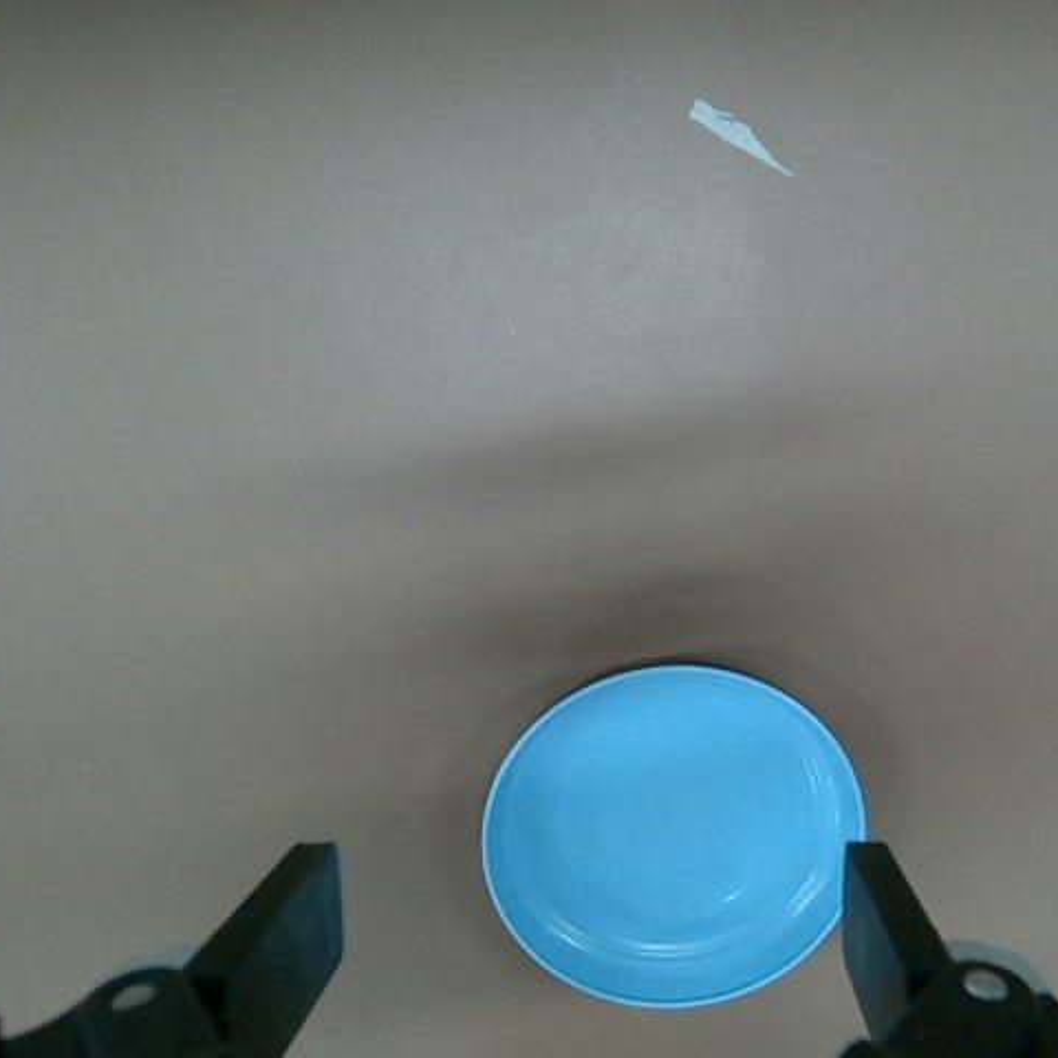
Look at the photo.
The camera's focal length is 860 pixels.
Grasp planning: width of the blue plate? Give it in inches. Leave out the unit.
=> 7.7
